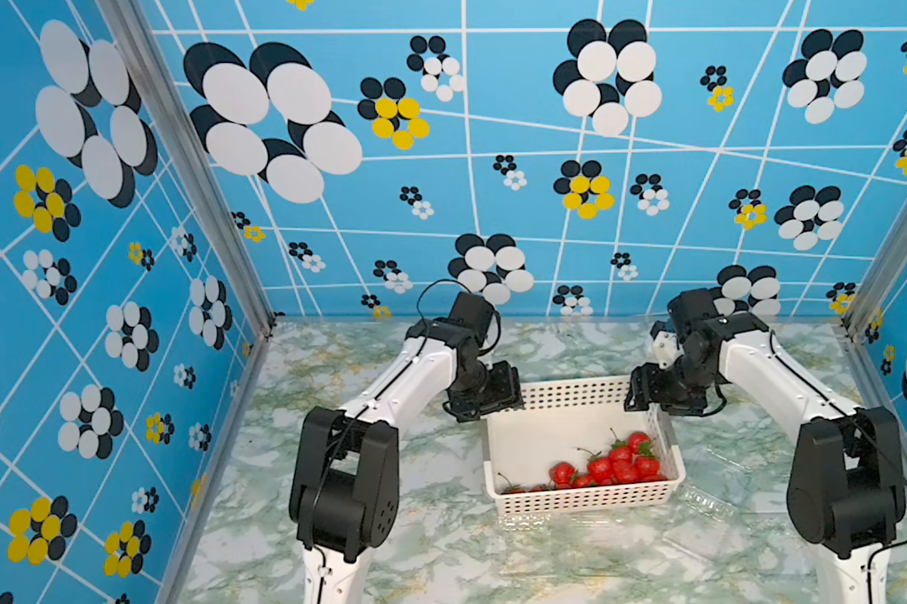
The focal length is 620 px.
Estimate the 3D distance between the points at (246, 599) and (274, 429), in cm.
29.7
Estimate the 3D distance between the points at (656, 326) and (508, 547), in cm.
41.2
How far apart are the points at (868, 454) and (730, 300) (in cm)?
65.8
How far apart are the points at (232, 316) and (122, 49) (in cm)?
46.7
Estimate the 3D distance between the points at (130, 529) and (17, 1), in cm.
65.3
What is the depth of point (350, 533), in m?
0.593
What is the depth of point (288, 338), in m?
1.204
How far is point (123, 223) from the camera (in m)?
0.850
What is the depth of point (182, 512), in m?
1.006
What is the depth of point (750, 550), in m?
0.929
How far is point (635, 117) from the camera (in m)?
0.953
